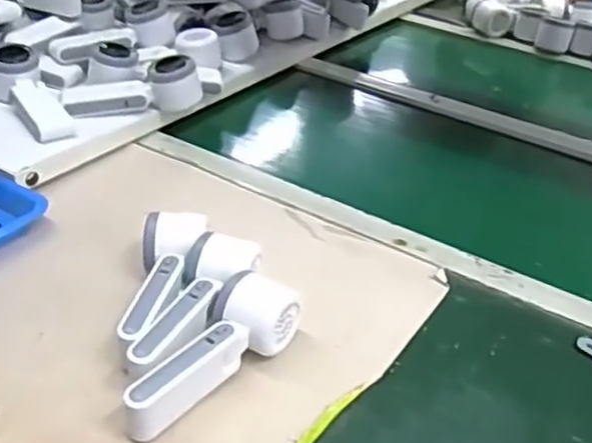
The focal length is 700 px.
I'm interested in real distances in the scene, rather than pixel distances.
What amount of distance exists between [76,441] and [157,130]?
47.7cm

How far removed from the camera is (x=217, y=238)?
615 mm

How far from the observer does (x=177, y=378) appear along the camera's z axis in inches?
19.86

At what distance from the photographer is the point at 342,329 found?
1.997 ft

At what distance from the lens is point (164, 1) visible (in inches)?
39.18

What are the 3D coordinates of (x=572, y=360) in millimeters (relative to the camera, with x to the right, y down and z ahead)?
(235, 119, 590)

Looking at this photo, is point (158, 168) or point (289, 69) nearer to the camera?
point (158, 168)

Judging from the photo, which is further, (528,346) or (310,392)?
(528,346)

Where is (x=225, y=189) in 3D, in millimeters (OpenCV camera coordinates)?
(-76, -35, 761)

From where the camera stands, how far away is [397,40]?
201.6cm

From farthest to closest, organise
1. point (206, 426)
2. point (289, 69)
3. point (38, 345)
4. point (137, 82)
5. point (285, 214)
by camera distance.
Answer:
point (289, 69), point (137, 82), point (285, 214), point (38, 345), point (206, 426)

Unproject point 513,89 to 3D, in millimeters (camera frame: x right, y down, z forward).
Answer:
(405, -246, 1296)

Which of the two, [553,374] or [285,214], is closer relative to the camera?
[553,374]

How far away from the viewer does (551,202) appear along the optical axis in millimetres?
1850

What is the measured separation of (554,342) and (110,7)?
0.77 metres

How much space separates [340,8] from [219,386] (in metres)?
0.83

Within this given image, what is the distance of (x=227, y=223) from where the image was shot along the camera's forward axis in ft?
2.31

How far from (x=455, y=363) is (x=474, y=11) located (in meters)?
0.90

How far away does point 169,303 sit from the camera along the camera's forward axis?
568 millimetres

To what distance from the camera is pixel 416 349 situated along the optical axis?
59.6 centimetres

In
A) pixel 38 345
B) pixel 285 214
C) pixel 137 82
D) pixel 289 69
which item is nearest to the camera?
pixel 38 345

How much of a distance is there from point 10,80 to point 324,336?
51.4cm

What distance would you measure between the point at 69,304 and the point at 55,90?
36.8 cm
